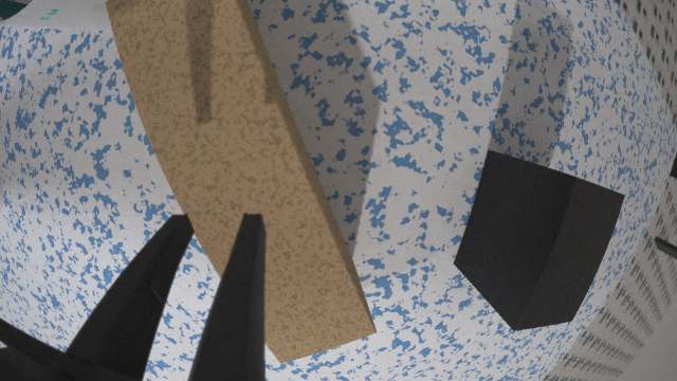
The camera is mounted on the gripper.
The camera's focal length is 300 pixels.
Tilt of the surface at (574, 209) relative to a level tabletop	1°
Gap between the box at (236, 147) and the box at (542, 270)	8.5 centimeters
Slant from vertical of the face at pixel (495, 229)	0°
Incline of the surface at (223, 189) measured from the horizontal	0°
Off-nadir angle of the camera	17°
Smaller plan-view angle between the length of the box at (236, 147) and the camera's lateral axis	69°
